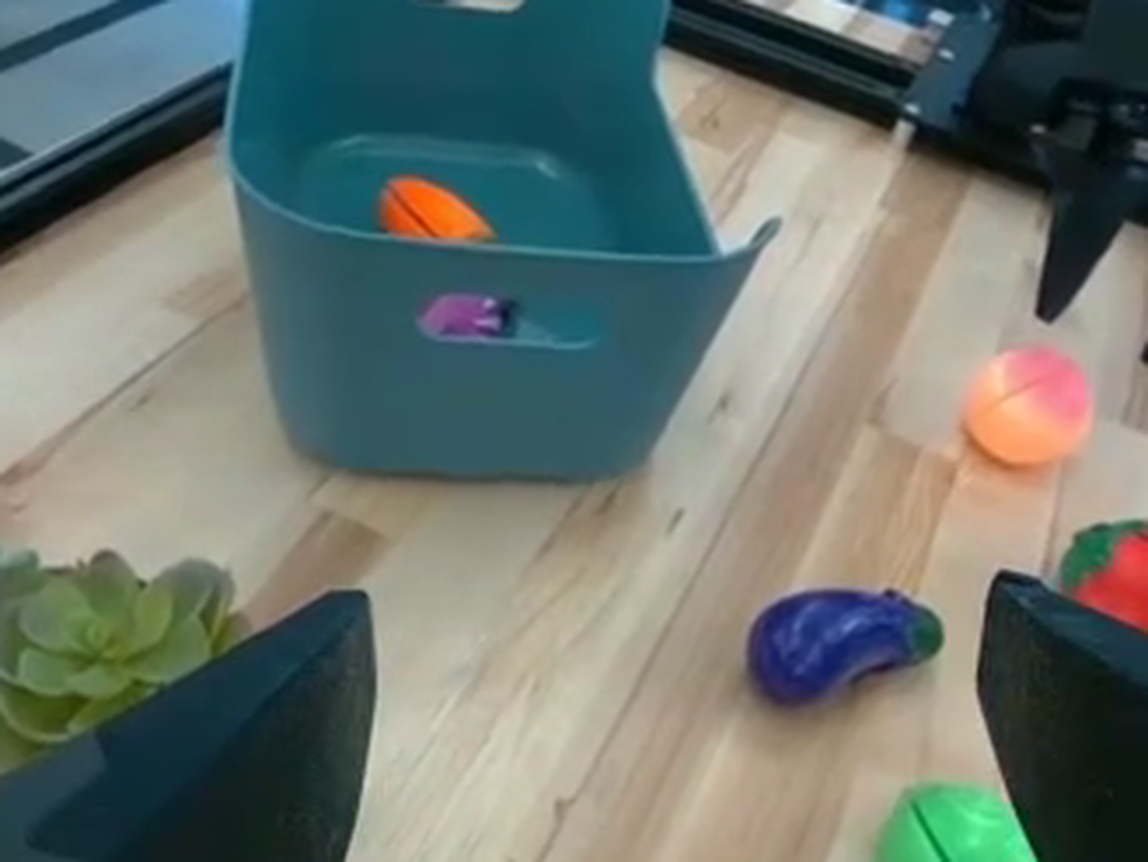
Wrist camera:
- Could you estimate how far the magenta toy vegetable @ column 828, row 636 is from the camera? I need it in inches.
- Close to 14.7 inches.
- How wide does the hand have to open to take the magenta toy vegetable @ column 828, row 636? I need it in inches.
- 1.2 inches, roughly.
